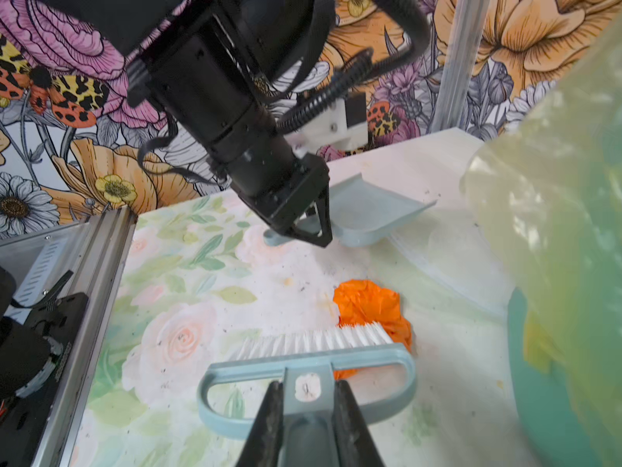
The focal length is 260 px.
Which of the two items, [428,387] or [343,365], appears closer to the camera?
[343,365]

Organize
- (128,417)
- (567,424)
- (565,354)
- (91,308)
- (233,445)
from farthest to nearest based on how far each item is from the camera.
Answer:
(91,308) > (128,417) > (233,445) > (567,424) > (565,354)

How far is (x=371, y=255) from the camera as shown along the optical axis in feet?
1.189

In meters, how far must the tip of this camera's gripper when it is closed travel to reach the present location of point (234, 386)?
0.204

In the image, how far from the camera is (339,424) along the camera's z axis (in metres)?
0.065

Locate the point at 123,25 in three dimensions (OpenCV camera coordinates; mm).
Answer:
(-92, -94, 132)

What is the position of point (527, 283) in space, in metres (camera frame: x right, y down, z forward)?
(0.075, 0.016, 0.090)

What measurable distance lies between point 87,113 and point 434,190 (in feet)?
1.908

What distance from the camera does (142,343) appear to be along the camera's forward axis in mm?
305

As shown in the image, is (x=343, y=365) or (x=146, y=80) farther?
(x=146, y=80)

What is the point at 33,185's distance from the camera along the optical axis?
0.459m

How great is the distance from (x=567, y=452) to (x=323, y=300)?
22.3 cm

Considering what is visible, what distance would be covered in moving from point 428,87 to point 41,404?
2.552ft

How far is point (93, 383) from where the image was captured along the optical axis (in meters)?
0.276

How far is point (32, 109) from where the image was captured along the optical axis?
40.3 cm

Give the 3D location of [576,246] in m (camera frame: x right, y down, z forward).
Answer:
(0.087, 0.004, 0.086)

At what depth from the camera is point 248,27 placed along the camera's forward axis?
0.535ft

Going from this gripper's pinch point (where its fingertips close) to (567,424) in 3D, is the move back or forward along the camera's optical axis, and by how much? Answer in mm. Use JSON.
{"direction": "forward", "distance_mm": 65}

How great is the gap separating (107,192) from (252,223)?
303mm

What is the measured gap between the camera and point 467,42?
20.96 inches

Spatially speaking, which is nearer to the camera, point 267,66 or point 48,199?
point 267,66

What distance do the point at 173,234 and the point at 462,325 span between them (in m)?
0.442

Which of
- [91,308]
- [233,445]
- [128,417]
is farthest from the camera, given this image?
[91,308]

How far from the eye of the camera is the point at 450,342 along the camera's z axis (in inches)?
10.44

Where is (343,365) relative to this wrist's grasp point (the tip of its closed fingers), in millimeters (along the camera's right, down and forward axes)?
(14, -8, 7)

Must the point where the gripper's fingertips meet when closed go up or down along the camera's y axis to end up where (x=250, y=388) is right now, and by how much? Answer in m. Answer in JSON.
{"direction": "down", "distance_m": 0.090}

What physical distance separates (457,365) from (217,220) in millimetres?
399
